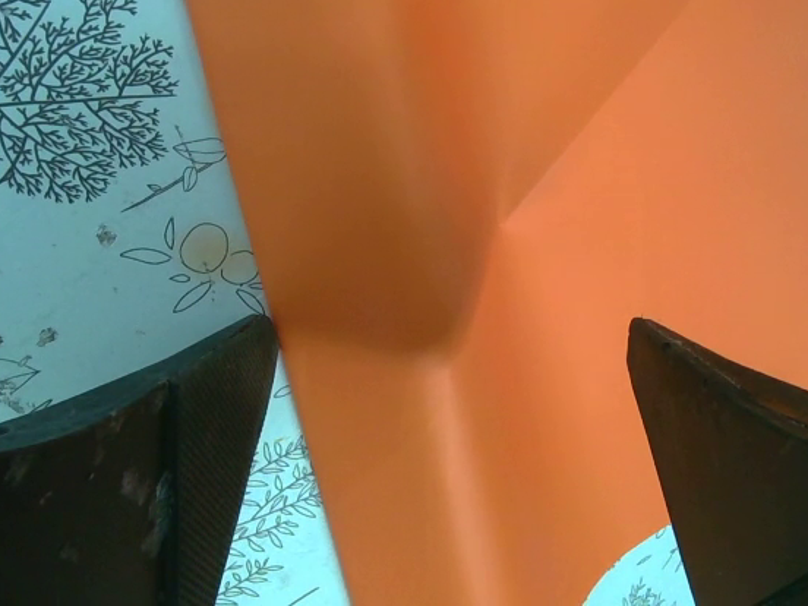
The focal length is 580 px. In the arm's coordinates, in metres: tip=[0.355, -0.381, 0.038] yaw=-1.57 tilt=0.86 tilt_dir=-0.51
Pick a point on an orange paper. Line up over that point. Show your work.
Orange paper: at (518, 129)
Spot straight below the gripper: (412, 310)
Gap right in the image ≈ 0.037 m
Gap up in the image ≈ 0.053 m
Image right, in the arm's axes = (cos(yaw), sin(yaw)) = (cos(-1.57), sin(-1.57)) = (0.001, -1.000)
Image up, in the arm's axes = (-sin(yaw), cos(yaw)) = (1.000, 0.001)
Move = gap right * image right + gap up * image up = 0.037 * (0.001, -1.000) + 0.053 * (1.000, 0.001) = (0.053, -0.037) m
Goal = tip + move = (0.355, -0.381) + (0.053, -0.037) = (0.408, -0.418) m
Distance to move = sqrt(0.053^2 + (-0.037)^2) = 0.065 m
Lined up already (within 0.02 m)? 0.065 >= 0.02, so no
